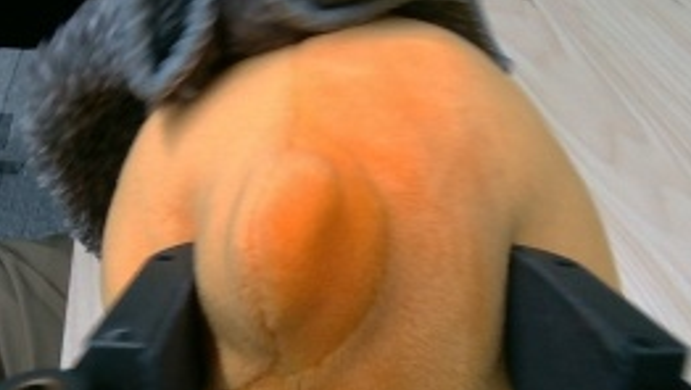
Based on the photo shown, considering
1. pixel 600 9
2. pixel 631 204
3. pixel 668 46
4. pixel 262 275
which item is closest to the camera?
pixel 262 275

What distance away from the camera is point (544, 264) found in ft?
0.291

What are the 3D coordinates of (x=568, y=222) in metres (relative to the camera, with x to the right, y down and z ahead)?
(0.039, 0.005, 0.103)

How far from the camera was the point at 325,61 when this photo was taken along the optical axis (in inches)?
4.40

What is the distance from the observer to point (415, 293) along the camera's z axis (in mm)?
81

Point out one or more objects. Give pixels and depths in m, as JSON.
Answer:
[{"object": "toy", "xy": [402, 125], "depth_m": 0.088}]

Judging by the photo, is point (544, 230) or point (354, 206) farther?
point (544, 230)

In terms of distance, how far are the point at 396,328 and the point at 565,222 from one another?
0.040 meters

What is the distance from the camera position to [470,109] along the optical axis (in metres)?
0.094

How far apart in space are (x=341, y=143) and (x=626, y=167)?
0.715ft

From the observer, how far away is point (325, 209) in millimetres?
75

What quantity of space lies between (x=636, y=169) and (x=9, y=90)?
160.4cm

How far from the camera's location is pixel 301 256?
0.074 meters

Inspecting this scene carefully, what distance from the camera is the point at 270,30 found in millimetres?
119

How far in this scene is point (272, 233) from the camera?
7.3 cm

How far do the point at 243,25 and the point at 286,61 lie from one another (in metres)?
0.013

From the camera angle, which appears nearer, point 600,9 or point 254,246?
point 254,246

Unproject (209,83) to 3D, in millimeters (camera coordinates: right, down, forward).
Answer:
(-29, -24, 122)
